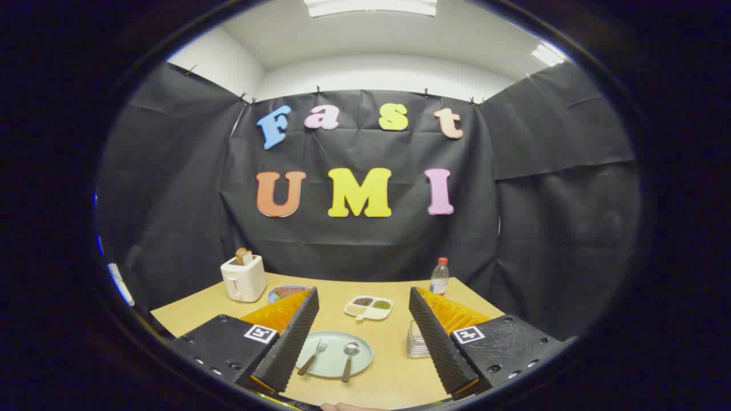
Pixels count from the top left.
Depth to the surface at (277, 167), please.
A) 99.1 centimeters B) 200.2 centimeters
A) 99.1 centimeters
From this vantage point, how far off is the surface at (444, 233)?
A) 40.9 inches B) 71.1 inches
A) 40.9 inches
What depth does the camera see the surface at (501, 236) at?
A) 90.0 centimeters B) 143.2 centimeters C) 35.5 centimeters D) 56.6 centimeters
A) 90.0 centimeters
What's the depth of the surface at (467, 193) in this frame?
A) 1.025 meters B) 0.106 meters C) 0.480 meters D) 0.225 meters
A) 1.025 meters
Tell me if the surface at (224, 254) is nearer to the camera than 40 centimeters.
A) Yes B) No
B) No
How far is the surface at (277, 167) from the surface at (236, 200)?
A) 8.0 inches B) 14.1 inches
B) 14.1 inches
